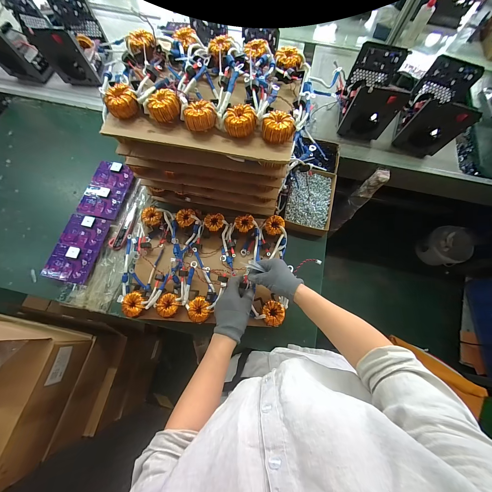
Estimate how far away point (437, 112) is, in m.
0.657
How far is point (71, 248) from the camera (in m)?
0.624
